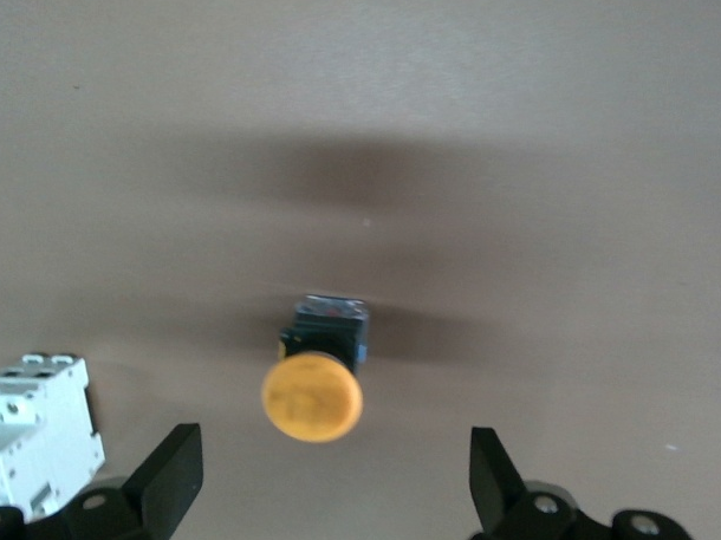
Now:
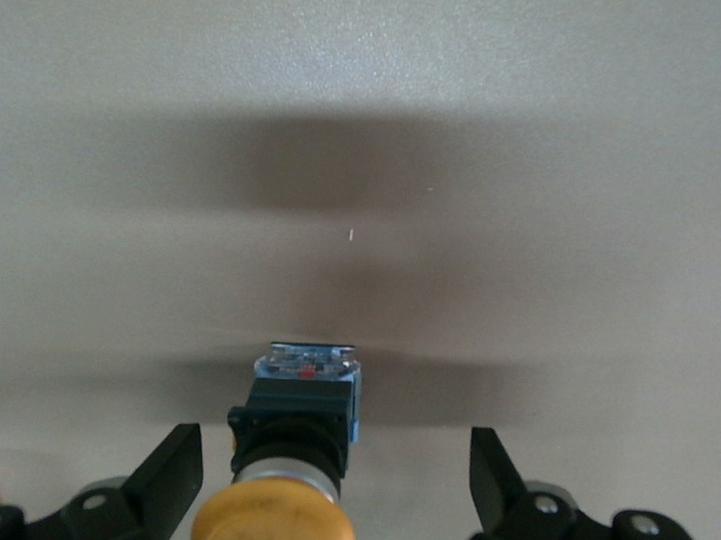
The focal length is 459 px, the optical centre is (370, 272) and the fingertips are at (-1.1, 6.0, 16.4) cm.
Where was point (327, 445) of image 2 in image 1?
[345, 350]
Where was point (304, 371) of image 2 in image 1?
[329, 312]
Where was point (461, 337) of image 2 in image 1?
[444, 300]
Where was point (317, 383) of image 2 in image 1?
[338, 318]
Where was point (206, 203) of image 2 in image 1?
[264, 196]
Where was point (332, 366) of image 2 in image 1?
[349, 311]
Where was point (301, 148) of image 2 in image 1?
[335, 161]
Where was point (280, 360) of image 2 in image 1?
[313, 305]
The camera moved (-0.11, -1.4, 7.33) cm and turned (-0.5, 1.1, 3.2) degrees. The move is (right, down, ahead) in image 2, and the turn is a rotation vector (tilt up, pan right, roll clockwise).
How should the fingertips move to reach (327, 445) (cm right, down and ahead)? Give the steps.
Same point in image 1: (345, 350)
Lens distortion: small
Corrected for the turn = (345, 350) rotated by (0.5, -1.1, -3.2) degrees = (340, 347)
Shift in y = 347 - 445 = -98 px
Pixels from centre = 347 - 272 = 75 px
Depth = (focal length × move down - pixels from centre × move ahead) / shift = (459 × (-1.4) - 75 × 7.33) / (-98) = (-642.6 - 549.75) / (-98) = -1192.35 / (-98) = 12.2 cm
Right of the camera = (x - centre x) × depth / focal length = (327 - 370) × 12.2 / 459 = -1.1 cm
Down from the camera = (y - centre y) × depth / focal length = (445 - 272) × 12.2 / 459 = 4.6 cm
From the fingertips = (right, down, depth) - fingertips = (-1.1, 4.6, 12.2) - (-1.1, 6.0, 16.4) = (0.0, -1.4, -4.2) cm
Between the fingers? no
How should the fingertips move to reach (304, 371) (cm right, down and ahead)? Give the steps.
Same point in image 1: (329, 312)
Lens distortion: small
Corrected for the turn = (329, 312) rotated by (0.5, -1.1, -3.2) degrees = (322, 311)
Shift in y = 311 - 371 = -60 px
Pixels from centre = 311 - 272 = 39 px
Depth = (focal length × move down - pixels from centre × move ahead) / shift = (459 × (-1.4) - 39 × 7.33) / (-60) = (-642.6 - 285.87) / (-60) = -928.47 / (-60) = 15.5 cm
Right of the camera = (x - centre x) × depth / focal length = (304 - 370) × 15.5 / 459 = -2.2 cm
Down from the camera = (y - centre y) × depth / focal length = (371 - 272) × 15.5 / 459 = 3.3 cm
From the fingertips = (right, down, depth) - fingertips = (-2.2, 3.3, 15.5) - (-1.1, 6.0, 16.4) = (-1.1, -2.7, -0.9) cm
Between the fingers? no
